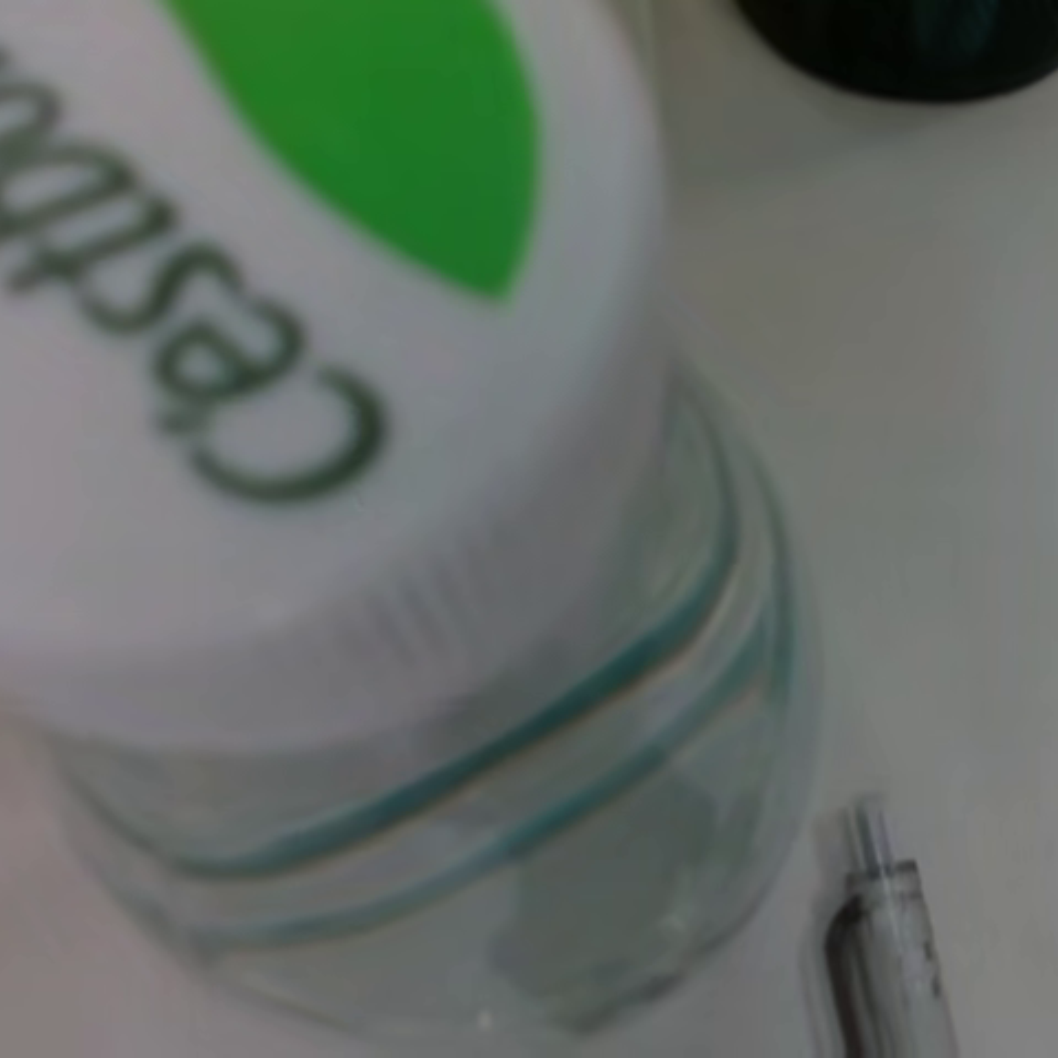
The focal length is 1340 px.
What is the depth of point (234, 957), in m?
0.205
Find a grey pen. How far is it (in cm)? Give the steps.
Pixel: (884, 966)
Opposite edges: (828, 945), (932, 923)
Apparent span = sqrt((932 - 828)**2 + (945 - 923)**2) = 106 px
Actual span ~ 1.6 cm
Depth = focal length * actual span / apparent span = 1340 * 1.6 / 106 = 20.2 cm
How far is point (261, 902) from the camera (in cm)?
20.5
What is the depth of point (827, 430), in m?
0.233
